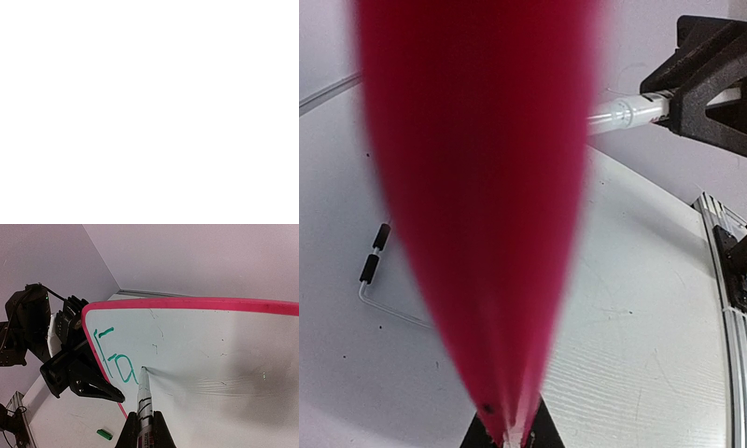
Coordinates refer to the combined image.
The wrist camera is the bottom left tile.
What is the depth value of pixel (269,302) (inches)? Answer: ~2.5 inches.
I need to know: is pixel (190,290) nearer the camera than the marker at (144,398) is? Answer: No.
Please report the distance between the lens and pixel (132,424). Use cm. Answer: ~7.6 centimeters.
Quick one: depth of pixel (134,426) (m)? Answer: ~0.075 meters.
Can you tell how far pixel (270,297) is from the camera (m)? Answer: ~0.351 meters.
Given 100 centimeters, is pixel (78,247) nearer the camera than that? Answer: Yes.
